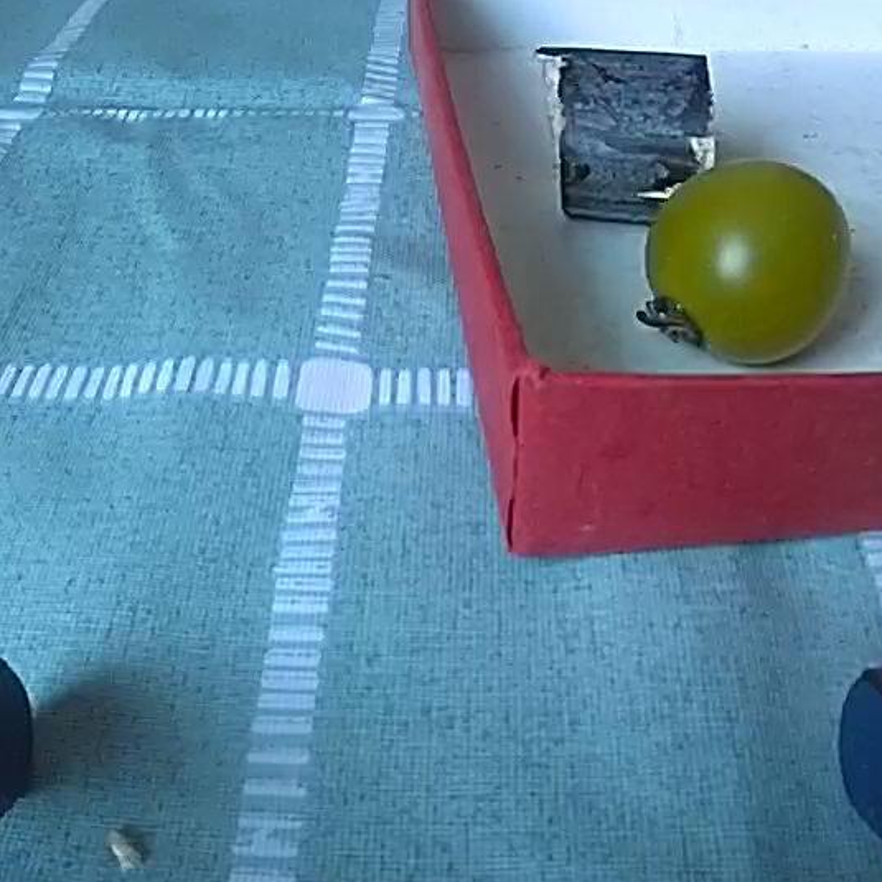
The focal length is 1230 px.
[request] 17 millimetres of clearance, enough for the green tomato located at (742, 243)? Write 1 for yes and 0 for no.
[reply] 0
[request] hey which is further back, the red-walled tray or the green tomato located at (742, 243)
[reply] red-walled tray
[request] Estimate the true distance between the green tomato located at (742, 243) and the red-walled tray located at (863, 56). (Unit: millimeters)
[reply] 161
